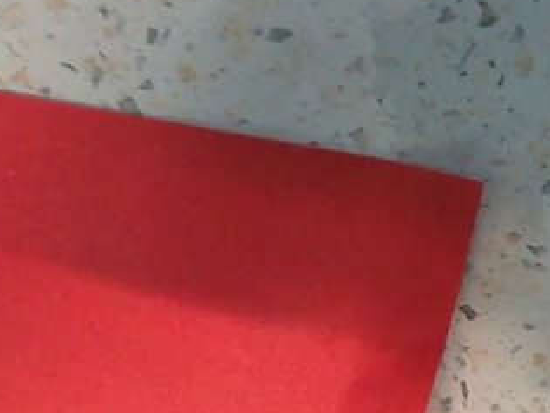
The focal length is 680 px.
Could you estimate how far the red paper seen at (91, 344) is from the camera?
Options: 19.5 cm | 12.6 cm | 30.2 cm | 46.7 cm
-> 12.6 cm
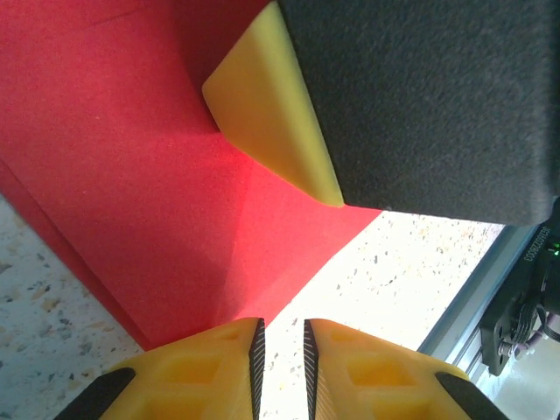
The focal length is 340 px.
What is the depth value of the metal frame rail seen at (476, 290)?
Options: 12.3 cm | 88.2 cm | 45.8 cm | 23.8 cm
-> 23.8 cm
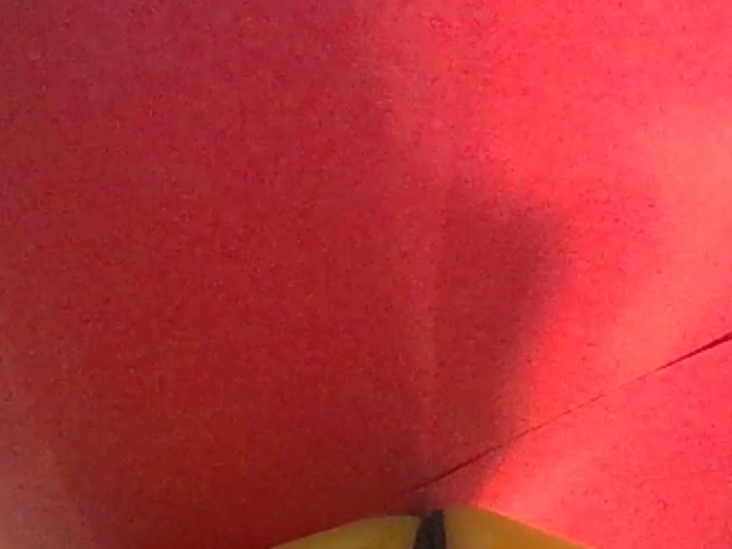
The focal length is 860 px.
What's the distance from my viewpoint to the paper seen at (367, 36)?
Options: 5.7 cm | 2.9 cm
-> 5.7 cm
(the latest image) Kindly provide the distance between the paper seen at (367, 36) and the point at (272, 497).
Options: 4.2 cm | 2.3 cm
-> 4.2 cm
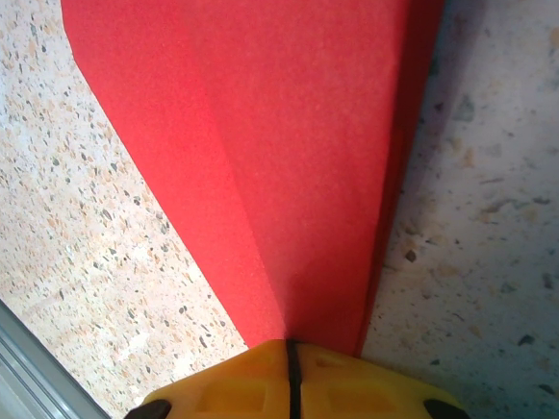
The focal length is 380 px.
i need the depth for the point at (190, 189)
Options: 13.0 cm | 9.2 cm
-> 9.2 cm
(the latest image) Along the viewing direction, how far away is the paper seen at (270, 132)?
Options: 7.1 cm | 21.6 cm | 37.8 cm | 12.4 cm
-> 7.1 cm
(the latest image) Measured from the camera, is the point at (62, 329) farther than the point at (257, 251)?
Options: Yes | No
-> Yes
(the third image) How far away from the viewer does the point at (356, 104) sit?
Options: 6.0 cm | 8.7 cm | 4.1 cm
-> 6.0 cm
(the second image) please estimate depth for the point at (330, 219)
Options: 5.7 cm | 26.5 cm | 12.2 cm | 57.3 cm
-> 12.2 cm
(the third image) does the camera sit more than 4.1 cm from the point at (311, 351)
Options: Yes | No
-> Yes
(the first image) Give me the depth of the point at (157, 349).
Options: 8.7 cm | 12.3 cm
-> 12.3 cm
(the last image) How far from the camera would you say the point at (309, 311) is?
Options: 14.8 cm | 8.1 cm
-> 8.1 cm
